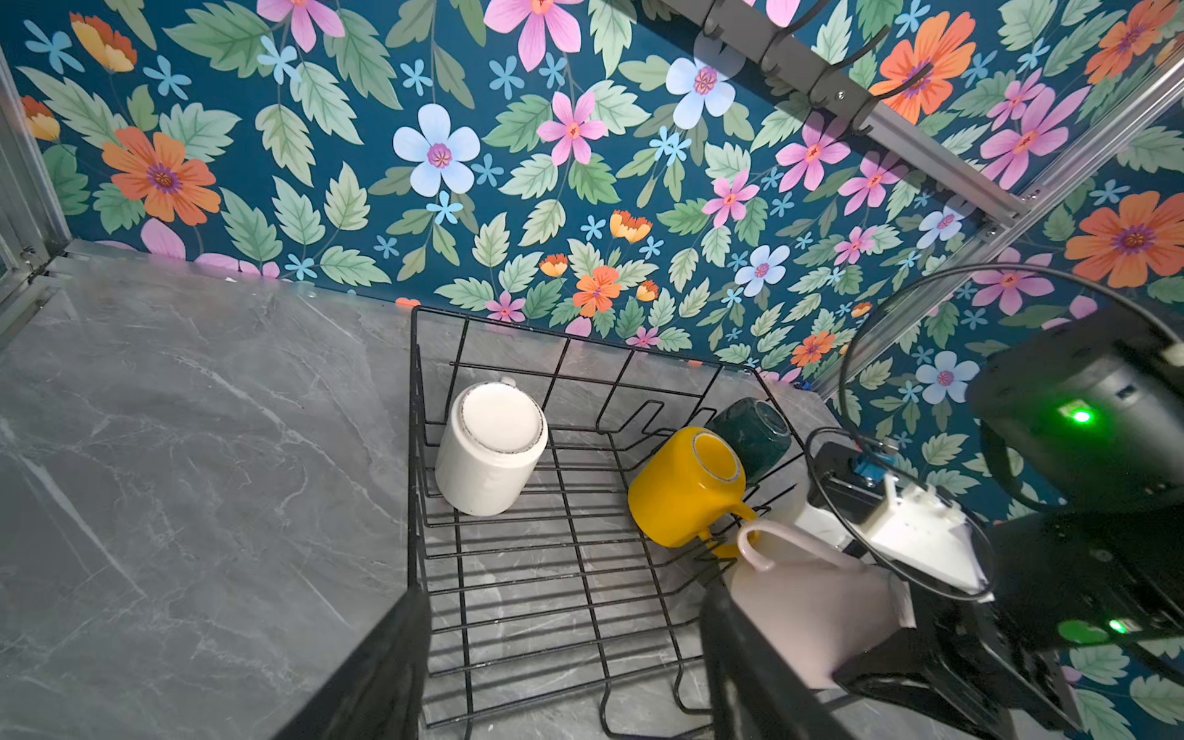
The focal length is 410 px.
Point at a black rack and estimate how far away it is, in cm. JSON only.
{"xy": [565, 607], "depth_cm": 36.2}
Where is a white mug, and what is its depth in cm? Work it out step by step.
Pixel: (495, 430)
Opposite edges: (456, 507), (517, 389)
Apparent size = sqrt((517 - 456)^2 + (507 - 389)^2) = 133 px
Actual size: about 10.9 cm
Depth = focal length * actual size / apparent size = 410 * 10.9 / 133 = 33.6 cm
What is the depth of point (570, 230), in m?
0.538
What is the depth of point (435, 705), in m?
0.285
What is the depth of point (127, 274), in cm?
40.4
